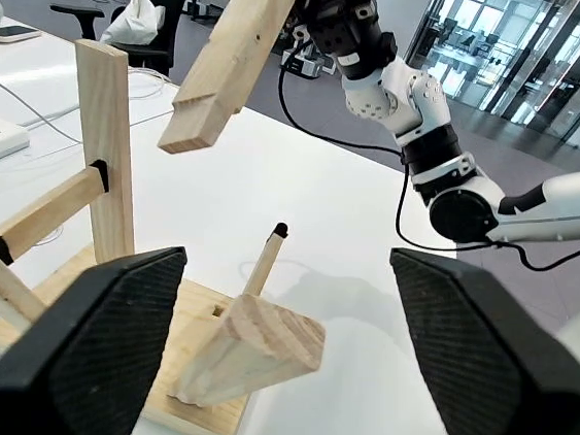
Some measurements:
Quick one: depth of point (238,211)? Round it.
0.51 metres

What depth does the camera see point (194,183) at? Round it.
0.54 metres

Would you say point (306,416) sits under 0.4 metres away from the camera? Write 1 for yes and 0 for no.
1

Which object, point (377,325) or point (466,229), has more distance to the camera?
Point (377,325)

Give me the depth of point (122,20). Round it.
1.33 metres

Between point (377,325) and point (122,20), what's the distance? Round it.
1.56 metres

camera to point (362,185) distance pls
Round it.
0.70 metres

